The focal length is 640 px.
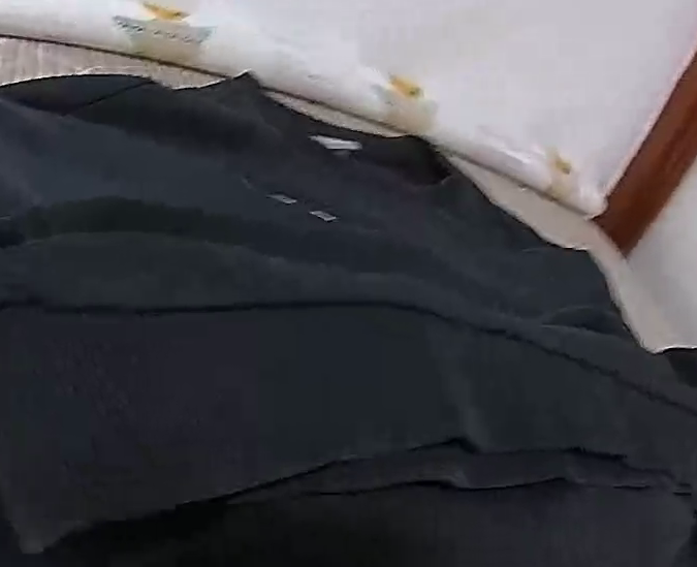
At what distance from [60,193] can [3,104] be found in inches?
3.49

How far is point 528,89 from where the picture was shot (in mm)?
724

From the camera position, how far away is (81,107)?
335 millimetres

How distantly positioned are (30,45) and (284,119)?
210 mm

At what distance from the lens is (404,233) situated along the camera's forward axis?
398 millimetres

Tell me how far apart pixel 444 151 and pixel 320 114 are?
163 millimetres

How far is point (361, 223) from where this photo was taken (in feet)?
1.222

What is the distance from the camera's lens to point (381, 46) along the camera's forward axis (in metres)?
0.630

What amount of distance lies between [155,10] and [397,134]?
258 mm

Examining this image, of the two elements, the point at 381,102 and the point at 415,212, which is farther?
the point at 381,102

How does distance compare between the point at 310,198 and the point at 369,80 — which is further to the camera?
the point at 369,80

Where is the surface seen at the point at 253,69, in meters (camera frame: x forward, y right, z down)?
(0.546, -0.072, -0.193)

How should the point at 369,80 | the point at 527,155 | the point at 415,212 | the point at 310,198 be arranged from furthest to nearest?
the point at 527,155
the point at 369,80
the point at 415,212
the point at 310,198

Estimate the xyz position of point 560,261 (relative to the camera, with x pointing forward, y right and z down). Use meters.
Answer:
(0.482, 0.167, -0.024)

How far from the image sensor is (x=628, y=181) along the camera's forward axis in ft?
2.849

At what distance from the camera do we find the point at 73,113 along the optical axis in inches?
12.99

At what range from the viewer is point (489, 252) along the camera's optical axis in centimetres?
44.5

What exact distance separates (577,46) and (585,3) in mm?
58

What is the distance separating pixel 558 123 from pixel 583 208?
10.9cm

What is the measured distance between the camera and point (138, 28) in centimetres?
48.5

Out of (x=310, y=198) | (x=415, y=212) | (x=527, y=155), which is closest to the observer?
(x=310, y=198)

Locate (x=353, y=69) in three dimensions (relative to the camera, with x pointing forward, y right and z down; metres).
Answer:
(0.601, 0.016, -0.209)
